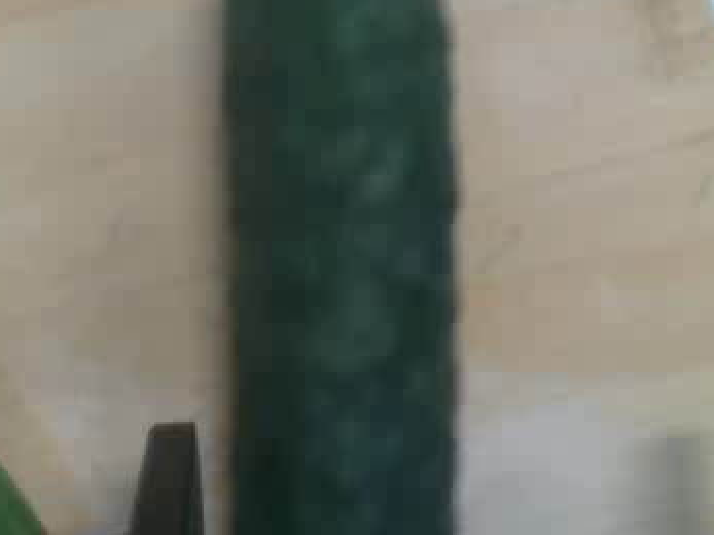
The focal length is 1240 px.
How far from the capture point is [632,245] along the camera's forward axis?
0.22 m

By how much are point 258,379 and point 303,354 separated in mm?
10

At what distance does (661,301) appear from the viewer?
0.22 m

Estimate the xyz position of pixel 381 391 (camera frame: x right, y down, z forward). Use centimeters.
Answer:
(0.4, 2.1, 21.3)

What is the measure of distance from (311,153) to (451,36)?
0.109 feet

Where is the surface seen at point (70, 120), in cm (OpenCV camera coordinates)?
(-5.4, -2.8, 23.1)

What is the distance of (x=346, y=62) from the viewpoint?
0.22 metres

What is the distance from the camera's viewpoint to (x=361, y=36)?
216 millimetres

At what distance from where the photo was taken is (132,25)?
23.0 cm

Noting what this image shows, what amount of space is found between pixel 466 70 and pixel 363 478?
7.4 centimetres

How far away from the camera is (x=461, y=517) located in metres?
0.22

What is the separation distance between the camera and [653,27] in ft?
0.73

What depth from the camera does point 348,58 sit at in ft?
0.71

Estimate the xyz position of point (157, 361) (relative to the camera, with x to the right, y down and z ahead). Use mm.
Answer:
(-36, 17, 224)

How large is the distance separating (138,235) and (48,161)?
0.96 inches

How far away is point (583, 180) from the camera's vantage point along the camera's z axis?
22.1cm

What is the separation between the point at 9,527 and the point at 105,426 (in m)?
0.04

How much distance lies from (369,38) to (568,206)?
4.5 cm
